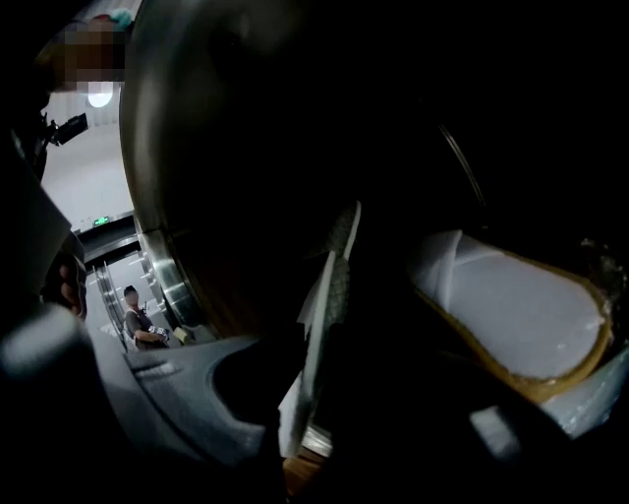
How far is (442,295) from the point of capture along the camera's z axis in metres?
0.110

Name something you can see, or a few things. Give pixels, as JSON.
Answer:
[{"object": "white slipper", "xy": [333, 296]}]

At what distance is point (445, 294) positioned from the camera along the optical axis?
0.351 ft

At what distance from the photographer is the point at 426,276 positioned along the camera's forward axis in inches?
5.72
